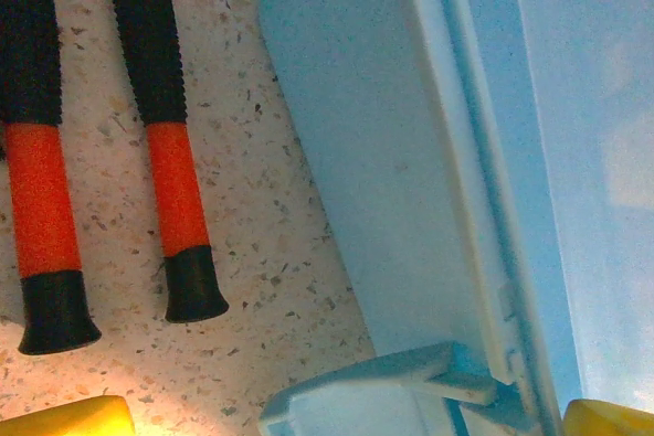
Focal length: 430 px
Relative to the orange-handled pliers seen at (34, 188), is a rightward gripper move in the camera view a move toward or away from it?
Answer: Away from
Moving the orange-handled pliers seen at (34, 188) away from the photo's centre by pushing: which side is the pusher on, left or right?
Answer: Right
